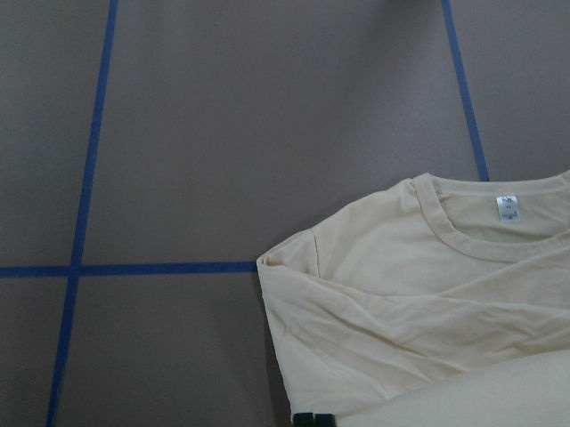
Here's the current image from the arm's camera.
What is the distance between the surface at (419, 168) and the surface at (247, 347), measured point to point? approx. 10 inches
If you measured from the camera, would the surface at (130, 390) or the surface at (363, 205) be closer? the surface at (130, 390)
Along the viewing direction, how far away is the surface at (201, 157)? approx. 17 inches
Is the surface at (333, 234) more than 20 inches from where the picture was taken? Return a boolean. false
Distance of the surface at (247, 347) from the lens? approx. 14 inches
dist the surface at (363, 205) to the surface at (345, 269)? approx. 3 inches
